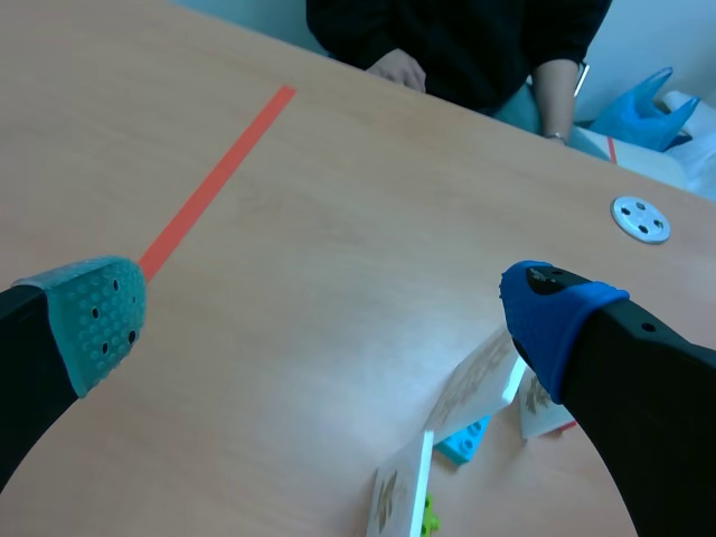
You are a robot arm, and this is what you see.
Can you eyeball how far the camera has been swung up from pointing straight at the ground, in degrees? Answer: 36
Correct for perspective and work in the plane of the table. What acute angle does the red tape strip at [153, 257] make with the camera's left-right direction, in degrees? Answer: 71
